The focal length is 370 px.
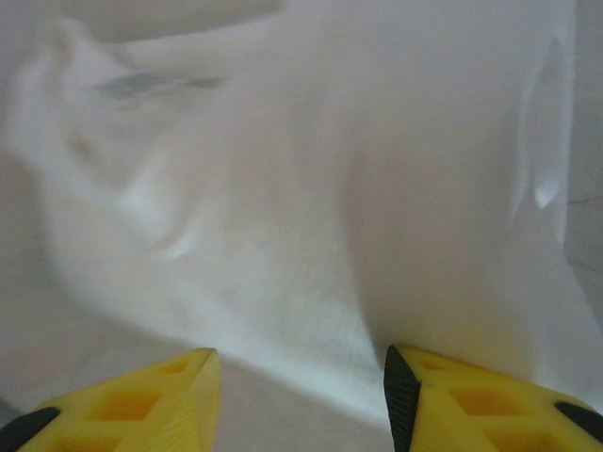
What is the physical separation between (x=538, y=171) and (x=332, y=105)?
77 mm

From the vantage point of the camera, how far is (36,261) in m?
0.336

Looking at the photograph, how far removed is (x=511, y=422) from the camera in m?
0.058

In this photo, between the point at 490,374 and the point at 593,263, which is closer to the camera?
the point at 490,374

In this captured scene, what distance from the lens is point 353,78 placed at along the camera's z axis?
0.144m

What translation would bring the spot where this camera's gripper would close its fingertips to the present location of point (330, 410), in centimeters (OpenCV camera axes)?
(1.5, 5.6, 9.1)

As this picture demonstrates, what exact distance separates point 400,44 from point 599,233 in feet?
0.298

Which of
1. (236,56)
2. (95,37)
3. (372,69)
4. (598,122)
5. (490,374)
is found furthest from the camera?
(95,37)

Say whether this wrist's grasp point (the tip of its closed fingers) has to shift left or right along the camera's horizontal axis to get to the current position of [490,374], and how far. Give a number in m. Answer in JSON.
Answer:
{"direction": "right", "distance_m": 0.038}

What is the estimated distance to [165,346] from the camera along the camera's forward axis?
0.250m

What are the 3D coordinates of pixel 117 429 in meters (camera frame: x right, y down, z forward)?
(-0.029, 0.032, 0.059)

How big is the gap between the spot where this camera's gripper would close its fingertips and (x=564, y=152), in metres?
0.103

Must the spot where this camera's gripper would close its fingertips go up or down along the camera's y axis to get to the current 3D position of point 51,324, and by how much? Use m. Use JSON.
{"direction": "down", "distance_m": 0.056}

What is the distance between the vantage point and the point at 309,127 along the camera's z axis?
0.155 metres

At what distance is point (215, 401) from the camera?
9.2 centimetres

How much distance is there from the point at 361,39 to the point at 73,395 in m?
0.144

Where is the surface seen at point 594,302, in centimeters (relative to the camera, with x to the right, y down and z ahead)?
(9.6, 2.4, 11.8)

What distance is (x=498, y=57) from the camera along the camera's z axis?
118 millimetres

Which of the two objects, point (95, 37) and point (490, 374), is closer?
point (490, 374)

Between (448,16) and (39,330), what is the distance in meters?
0.426

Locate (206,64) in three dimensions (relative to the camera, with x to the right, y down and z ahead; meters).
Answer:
(-0.044, -0.080, 0.181)

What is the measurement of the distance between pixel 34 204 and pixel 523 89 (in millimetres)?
359

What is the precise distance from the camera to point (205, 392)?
0.083m

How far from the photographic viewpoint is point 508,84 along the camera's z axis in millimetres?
117

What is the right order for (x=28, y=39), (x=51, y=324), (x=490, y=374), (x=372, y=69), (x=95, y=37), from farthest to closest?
(x=51, y=324)
(x=28, y=39)
(x=95, y=37)
(x=372, y=69)
(x=490, y=374)

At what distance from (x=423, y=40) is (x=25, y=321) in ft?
1.441

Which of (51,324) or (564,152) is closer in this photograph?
(564,152)
